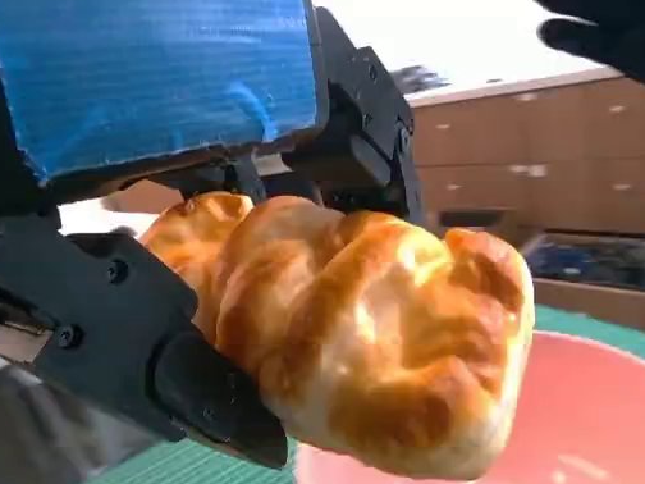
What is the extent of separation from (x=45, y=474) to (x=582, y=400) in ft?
3.02

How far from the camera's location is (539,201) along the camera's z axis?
6.412 feet

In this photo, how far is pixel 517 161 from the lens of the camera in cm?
195.3

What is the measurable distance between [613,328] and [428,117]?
177.1 centimetres

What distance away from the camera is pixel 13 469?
2.867ft

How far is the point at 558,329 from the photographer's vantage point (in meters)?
0.50

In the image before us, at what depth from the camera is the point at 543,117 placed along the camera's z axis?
1.84 metres

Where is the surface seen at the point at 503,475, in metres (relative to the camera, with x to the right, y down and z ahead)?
(0.116, 0.149, 0.327)

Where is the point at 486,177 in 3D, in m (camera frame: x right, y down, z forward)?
(0.670, -0.265, 2.051)

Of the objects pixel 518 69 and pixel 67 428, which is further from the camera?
pixel 518 69

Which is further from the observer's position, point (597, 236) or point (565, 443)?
point (597, 236)

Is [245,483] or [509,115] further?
[509,115]

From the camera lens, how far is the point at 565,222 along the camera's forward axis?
6.286 feet

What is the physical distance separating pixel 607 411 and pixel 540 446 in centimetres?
5.0

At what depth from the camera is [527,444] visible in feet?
1.07

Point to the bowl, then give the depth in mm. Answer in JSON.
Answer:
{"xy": [580, 452], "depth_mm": 303}

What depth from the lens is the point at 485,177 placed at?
80.93 inches

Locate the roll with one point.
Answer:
[375, 338]

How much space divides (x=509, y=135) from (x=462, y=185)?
29.1 cm
